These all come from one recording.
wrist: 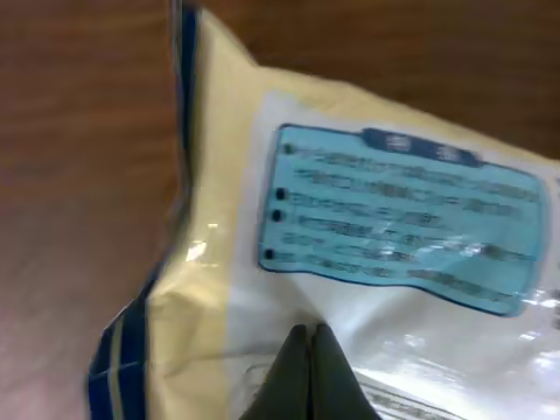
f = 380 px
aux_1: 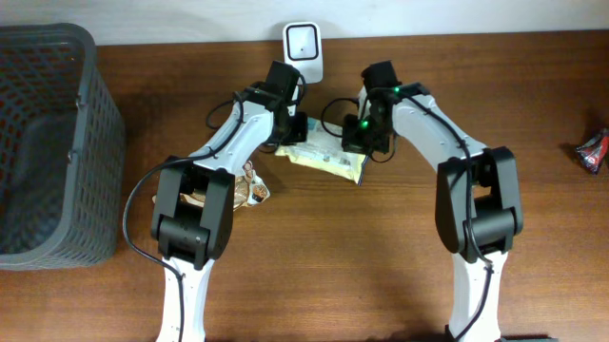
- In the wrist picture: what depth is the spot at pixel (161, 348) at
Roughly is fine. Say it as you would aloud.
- One hundred two millimetres.
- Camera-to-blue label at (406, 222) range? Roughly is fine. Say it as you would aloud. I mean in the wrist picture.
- Eighty-eight millimetres.
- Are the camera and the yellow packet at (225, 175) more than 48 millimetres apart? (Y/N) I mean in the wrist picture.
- Y.
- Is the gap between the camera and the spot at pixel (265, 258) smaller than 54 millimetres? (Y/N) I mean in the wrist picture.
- N.
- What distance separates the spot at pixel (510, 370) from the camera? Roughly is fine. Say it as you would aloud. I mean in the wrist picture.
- Ninety-four millimetres.
